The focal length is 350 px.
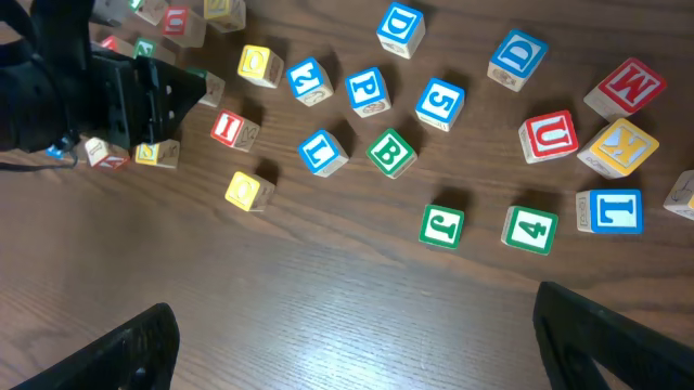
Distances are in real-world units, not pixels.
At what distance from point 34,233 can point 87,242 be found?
9.8 centimetres

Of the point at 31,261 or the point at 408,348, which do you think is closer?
the point at 408,348

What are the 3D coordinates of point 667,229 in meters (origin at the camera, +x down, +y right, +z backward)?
(0.026, 0.238, -0.255)

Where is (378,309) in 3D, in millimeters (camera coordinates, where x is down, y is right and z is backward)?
(105, 32, -316)

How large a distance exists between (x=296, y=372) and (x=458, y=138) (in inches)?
10.45

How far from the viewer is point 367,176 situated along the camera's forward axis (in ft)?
1.073

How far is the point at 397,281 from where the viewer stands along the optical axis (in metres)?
0.313

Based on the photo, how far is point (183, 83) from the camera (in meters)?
0.302

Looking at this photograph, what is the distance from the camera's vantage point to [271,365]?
34.6 cm

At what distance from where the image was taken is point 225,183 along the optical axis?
37.4 cm

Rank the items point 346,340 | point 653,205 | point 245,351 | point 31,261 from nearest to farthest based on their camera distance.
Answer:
point 653,205 < point 346,340 < point 245,351 < point 31,261

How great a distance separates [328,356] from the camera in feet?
1.077

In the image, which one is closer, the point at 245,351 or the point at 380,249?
the point at 380,249

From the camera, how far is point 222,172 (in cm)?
37.5

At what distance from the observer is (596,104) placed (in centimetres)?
26.4

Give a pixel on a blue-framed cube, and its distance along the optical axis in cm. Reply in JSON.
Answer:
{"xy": [611, 211], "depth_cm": 24.1}

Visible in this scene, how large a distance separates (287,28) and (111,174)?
10.89 inches

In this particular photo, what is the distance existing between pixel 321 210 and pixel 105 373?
272mm
